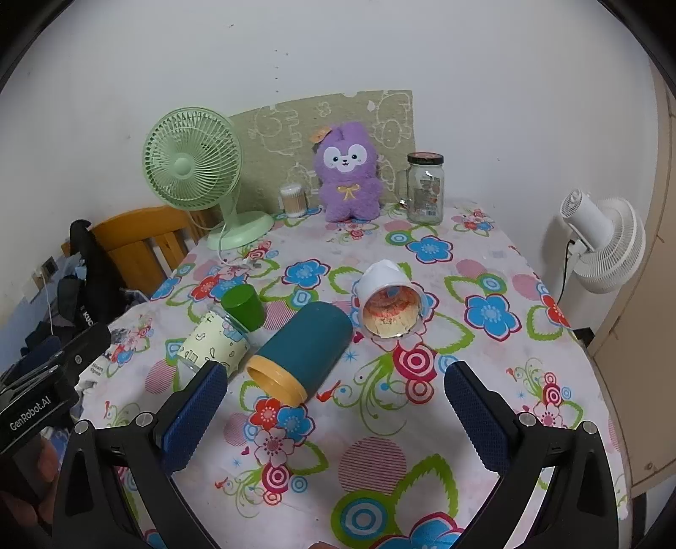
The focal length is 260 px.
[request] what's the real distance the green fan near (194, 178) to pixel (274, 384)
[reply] 15.2 inches
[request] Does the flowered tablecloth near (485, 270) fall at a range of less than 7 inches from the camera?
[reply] no
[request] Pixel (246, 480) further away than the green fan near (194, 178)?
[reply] no
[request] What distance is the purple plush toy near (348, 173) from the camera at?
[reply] 19.3 inches
